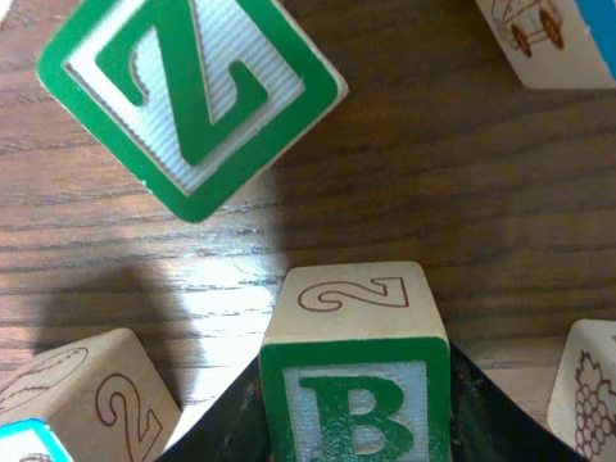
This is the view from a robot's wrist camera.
Prompt: Please tell me the depth of pixel column 7, row 112 as seen from the camera. (Unit: centimeters)
Response: 9.0

Prompt: Please tell me the depth of pixel column 42, row 265 as seen from the camera. (Unit: centimeters)
Response: 10.2

Prompt: Please tell me the depth of pixel column 85, row 262 as seen from the camera. (Unit: centimeters)
Response: 10.0

Prompt: Please tell me the depth of pixel column 558, row 344 as seen from the camera. (Unit: centimeters)
Response: 9.3

Prompt: Please tell me the depth of pixel column 34, row 93 as seen from the camera. (Unit: centimeters)
Response: 8.8

Prompt: Please tell me the depth of pixel column 585, row 330 as seen from the camera. (Unit: centimeters)
Response: 8.7

